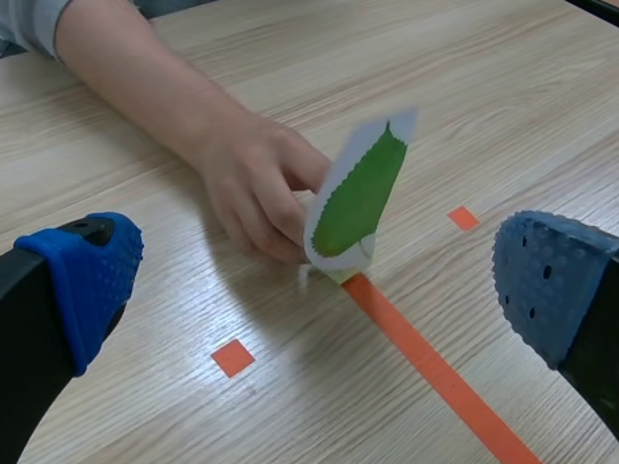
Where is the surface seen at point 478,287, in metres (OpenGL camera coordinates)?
(0.121, -0.040, -0.384)

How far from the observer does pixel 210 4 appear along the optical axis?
59.5 cm

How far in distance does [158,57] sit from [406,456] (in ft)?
1.089

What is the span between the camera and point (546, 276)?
0.343 feet

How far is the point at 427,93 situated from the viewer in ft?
1.742

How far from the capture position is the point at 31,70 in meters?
0.479

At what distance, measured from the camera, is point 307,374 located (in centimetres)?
32.5

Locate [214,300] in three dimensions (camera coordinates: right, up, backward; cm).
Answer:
(-6.4, -4.6, -34.9)

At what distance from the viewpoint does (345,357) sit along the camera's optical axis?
13.21 inches

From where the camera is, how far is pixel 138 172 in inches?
16.26

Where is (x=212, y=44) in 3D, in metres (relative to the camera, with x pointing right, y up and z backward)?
(-0.104, 0.201, -0.543)

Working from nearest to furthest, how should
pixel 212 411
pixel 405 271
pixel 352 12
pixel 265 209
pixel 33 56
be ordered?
1. pixel 212 411
2. pixel 265 209
3. pixel 405 271
4. pixel 33 56
5. pixel 352 12

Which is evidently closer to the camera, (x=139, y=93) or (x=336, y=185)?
(x=336, y=185)

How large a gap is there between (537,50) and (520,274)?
58.7cm

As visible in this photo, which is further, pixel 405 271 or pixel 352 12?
pixel 352 12

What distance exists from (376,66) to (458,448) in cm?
38.7

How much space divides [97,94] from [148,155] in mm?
99

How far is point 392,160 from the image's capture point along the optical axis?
0.261m

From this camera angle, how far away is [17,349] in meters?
0.082

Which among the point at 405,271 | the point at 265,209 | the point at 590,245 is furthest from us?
the point at 405,271

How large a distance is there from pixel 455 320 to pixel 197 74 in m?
0.265

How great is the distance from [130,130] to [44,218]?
0.374 ft

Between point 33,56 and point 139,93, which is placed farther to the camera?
point 33,56
